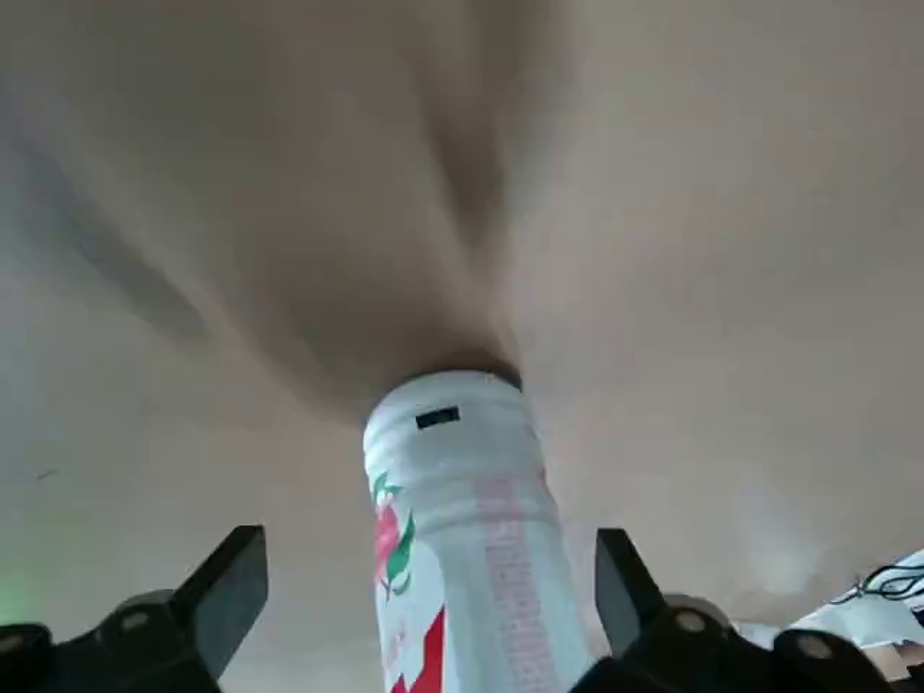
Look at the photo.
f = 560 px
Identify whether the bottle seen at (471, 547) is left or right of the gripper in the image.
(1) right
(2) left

(1)

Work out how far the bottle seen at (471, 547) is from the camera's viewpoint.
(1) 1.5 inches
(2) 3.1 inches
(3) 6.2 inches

(3)

